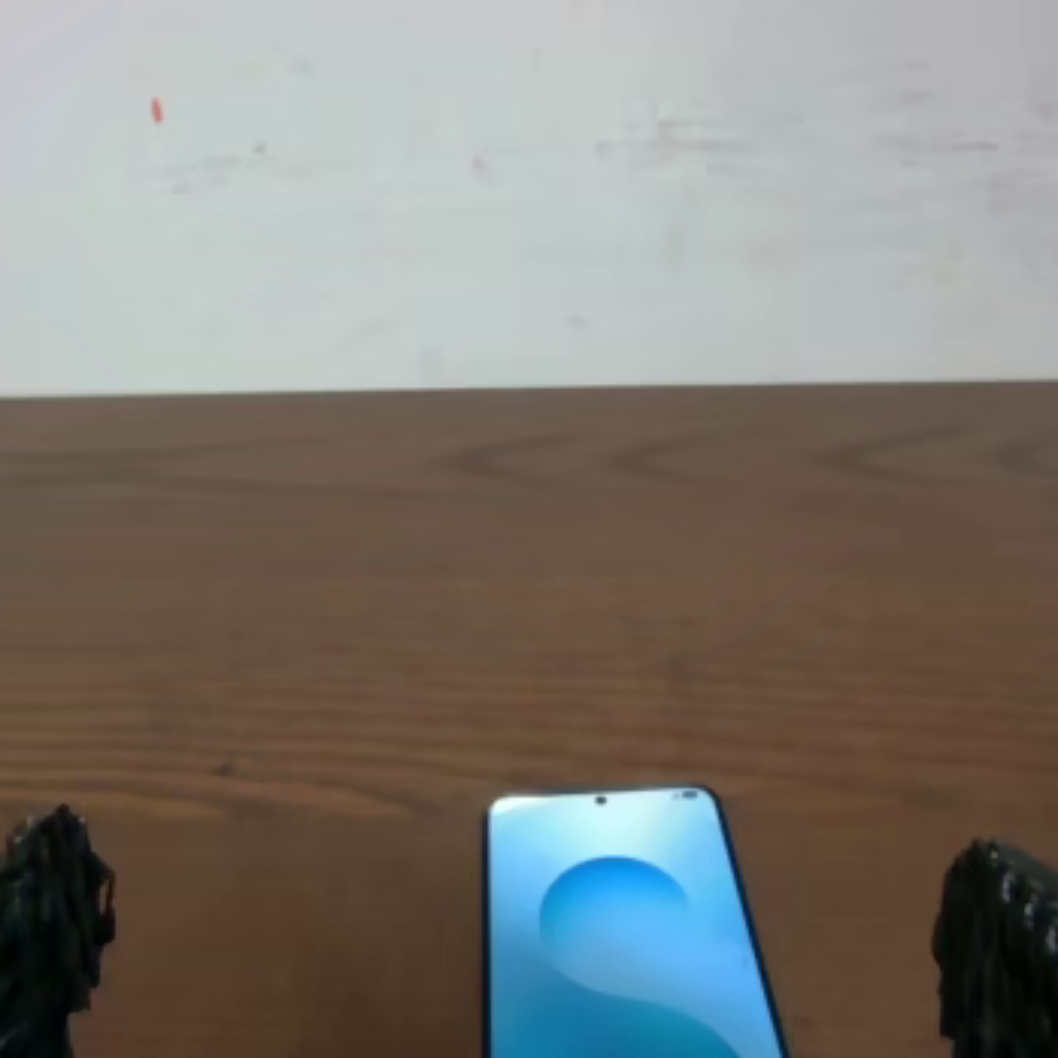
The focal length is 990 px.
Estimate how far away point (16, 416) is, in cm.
60.2
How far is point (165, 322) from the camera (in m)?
0.59
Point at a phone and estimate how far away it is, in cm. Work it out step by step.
Position in the image: (629, 1004)
Endpoints: (486, 938), (753, 938)
Apparent size = 753 - 486 = 267 px
Actual size ≈ 7.3 cm
Distance from the camera = focal length × actual size / apparent size = 990 × 7.3 / 267 = 27.1 cm
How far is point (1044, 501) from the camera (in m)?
0.48
